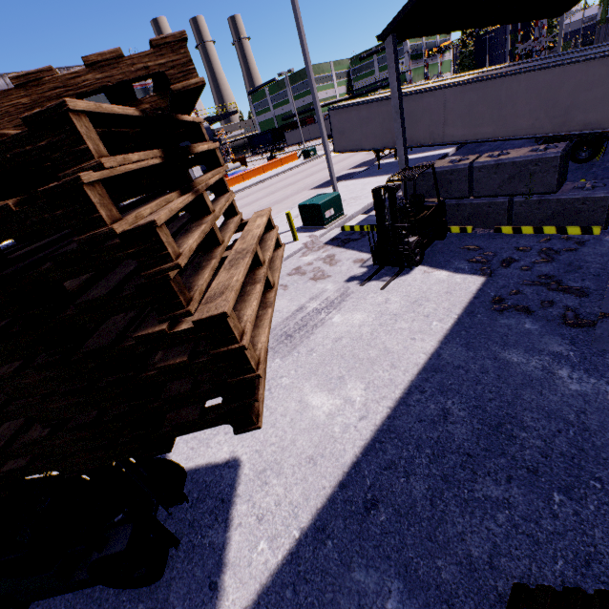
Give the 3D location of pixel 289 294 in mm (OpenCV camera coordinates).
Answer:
(-436, -292, 8906)

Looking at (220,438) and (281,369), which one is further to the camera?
(281,369)

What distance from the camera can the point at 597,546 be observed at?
285 centimetres

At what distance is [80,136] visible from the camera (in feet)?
3.50

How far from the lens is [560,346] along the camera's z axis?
4814mm

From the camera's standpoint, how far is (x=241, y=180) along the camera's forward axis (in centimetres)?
3712

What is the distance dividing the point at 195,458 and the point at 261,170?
39.2m

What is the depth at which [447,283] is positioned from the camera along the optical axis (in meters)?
7.18

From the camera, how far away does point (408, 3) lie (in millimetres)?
8134

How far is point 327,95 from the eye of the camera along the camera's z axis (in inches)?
3041

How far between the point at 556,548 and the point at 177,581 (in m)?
4.03

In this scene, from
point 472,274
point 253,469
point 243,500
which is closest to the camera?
point 243,500

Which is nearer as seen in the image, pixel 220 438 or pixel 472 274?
pixel 220 438

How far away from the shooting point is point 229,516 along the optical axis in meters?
4.00

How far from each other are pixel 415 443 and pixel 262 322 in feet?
11.0

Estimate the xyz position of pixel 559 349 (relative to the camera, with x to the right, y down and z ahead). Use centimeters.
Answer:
(399, 71, 478)

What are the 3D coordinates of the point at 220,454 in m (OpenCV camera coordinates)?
(-1.35, 2.39, 4.86)

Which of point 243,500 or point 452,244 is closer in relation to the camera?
point 243,500

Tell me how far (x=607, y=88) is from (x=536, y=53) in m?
40.3

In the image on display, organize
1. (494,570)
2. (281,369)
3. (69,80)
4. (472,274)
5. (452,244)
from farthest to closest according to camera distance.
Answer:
(452,244)
(472,274)
(281,369)
(494,570)
(69,80)

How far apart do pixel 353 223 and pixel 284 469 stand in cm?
1070

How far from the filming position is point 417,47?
7339 cm

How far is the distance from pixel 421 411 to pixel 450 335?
1834mm
